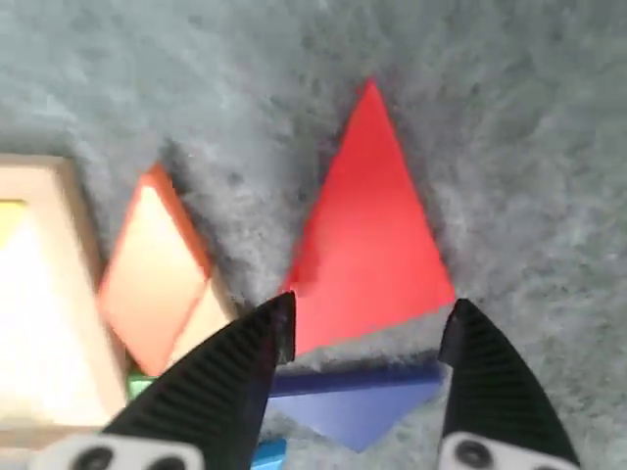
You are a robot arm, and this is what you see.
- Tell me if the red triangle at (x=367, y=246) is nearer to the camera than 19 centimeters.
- yes
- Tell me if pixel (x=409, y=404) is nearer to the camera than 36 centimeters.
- yes
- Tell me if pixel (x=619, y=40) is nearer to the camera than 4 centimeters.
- no
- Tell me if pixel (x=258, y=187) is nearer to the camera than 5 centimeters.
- no
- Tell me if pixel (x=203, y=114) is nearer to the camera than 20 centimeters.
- yes
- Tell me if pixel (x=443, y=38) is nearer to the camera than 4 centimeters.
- no
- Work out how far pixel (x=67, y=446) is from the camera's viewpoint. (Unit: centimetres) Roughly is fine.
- Approximately 7 centimeters.
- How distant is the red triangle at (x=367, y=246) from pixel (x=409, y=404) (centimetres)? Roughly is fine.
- It's about 6 centimeters.
